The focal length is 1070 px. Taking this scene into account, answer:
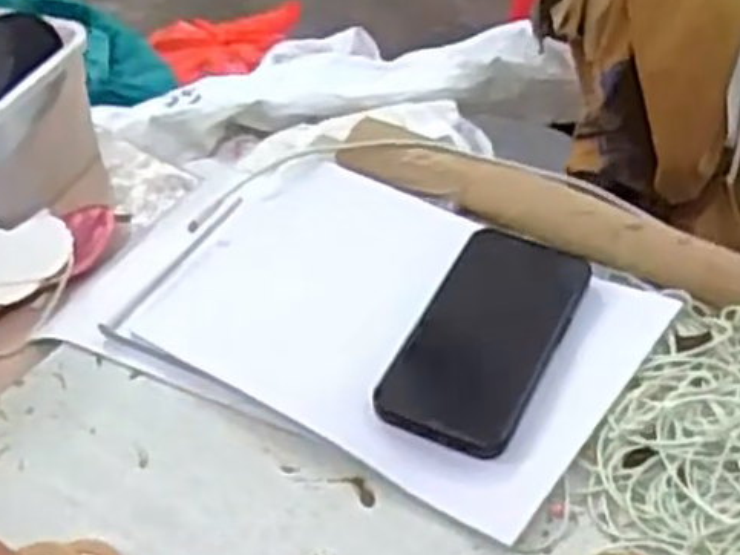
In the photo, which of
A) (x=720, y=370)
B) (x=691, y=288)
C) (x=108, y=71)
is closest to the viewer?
(x=720, y=370)

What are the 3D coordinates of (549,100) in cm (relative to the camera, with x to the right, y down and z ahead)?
(21.3, -20.9, 127.3)

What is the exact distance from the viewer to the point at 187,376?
59.6cm

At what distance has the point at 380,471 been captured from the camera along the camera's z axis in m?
0.54

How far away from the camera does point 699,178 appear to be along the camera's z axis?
3.293ft

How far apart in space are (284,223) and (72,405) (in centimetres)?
17.1

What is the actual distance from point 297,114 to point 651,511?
0.62 meters

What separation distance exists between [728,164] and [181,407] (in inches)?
25.35

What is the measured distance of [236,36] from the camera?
1.66 metres

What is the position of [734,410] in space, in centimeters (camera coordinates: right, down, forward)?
(18.3, 6.6, 52.5)

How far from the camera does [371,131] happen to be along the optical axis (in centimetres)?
71.7

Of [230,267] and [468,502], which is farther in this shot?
[230,267]

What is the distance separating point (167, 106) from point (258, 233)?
394 millimetres

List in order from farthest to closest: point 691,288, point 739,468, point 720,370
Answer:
point 691,288
point 720,370
point 739,468

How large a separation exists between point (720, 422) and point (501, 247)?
6.71 inches

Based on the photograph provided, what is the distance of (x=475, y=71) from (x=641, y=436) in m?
0.70

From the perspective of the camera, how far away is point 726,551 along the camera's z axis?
47.5 cm

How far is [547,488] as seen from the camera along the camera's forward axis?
514 mm

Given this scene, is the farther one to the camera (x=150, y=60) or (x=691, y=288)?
(x=150, y=60)

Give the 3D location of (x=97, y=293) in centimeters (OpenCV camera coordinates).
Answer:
(-16.6, 1.0, 65.9)

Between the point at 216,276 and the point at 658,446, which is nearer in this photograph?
the point at 658,446

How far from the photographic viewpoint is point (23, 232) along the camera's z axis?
72.6cm

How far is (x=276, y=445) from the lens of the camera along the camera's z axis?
0.56m
